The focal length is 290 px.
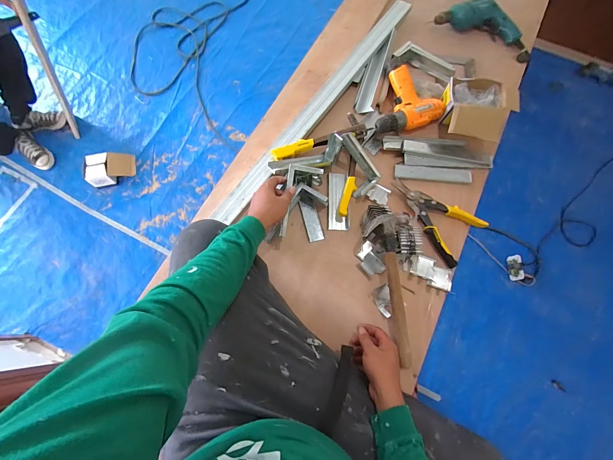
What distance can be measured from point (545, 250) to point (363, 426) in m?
1.457

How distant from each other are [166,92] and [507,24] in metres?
1.643

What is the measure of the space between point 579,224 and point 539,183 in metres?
0.271

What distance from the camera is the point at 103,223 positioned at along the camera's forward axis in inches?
56.32

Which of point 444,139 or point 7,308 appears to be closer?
point 444,139

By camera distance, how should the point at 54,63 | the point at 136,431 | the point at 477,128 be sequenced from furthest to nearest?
the point at 54,63
the point at 477,128
the point at 136,431

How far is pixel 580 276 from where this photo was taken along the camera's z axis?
1.396 metres

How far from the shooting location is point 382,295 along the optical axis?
25.53 inches

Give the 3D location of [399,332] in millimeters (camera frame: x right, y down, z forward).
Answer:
(190, 210, 590)

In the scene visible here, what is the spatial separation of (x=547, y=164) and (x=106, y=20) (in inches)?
106.72

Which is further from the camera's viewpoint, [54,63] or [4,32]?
[54,63]

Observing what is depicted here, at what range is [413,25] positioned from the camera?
881mm

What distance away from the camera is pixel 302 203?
2.307 feet

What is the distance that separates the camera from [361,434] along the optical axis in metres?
0.464

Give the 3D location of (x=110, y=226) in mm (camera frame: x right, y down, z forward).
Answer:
(-970, -16, 1427)

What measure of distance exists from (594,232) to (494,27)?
3.973 feet

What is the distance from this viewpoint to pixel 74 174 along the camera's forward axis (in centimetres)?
149.4

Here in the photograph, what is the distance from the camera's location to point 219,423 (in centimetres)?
42.8

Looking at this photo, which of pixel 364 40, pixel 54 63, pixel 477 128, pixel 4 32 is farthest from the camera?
pixel 54 63

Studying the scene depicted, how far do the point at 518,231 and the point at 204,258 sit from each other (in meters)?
1.606

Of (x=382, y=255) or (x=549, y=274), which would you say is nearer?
(x=382, y=255)

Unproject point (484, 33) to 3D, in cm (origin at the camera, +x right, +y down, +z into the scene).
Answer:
(54.3, -60.0, 88.0)

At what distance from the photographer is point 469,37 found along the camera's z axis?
876 mm
